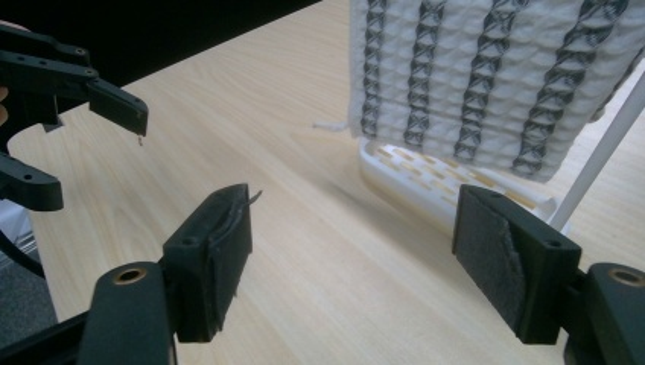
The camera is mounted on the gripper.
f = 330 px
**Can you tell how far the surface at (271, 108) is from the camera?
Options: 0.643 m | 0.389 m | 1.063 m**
0.389 m

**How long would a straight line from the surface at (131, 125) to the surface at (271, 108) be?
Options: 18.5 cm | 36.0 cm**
18.5 cm

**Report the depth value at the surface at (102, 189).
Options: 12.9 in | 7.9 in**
12.9 in

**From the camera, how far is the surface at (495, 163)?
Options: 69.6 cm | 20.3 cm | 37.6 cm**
20.3 cm

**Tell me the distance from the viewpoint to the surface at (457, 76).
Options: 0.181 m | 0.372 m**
0.181 m

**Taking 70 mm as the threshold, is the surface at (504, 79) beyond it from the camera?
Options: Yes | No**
Yes

